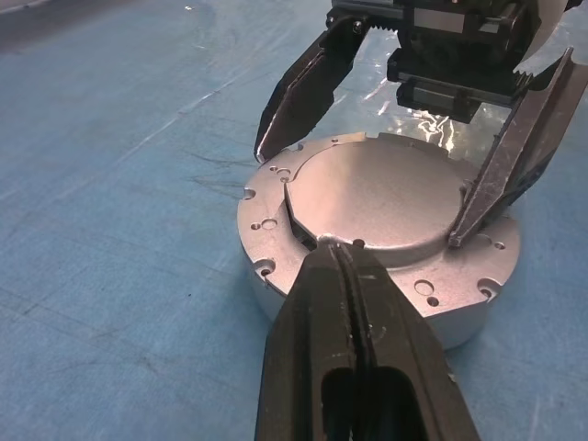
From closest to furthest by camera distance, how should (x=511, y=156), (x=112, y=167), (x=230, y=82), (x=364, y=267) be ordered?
(x=364, y=267) < (x=511, y=156) < (x=112, y=167) < (x=230, y=82)

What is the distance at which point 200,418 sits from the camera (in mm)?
113

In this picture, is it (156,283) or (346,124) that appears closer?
(156,283)

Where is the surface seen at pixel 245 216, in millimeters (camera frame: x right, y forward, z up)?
(-17, 125, 3)

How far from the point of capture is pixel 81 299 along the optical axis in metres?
0.148

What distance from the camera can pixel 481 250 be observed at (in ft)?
0.359

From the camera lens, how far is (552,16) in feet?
0.425

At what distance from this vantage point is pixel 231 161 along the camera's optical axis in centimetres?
21.2

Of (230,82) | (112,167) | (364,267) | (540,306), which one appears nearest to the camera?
(364,267)

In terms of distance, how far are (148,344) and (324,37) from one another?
144 millimetres

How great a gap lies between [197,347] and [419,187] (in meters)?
0.096

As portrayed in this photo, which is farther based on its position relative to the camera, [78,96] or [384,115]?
[78,96]

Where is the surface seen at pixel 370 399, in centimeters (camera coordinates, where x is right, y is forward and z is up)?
(1.3, 6.1, -3.0)

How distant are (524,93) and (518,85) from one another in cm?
1.5

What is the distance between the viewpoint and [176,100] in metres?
0.276

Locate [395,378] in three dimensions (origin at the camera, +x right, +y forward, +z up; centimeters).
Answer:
(1.6, 5.8, -2.5)

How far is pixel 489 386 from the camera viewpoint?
4.51 inches

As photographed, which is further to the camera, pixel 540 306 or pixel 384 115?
pixel 384 115

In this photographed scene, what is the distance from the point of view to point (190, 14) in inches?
17.67

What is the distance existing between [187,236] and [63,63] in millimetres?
310

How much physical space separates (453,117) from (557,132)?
4.8cm

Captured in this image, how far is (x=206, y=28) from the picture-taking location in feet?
1.313

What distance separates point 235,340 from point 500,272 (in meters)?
0.090
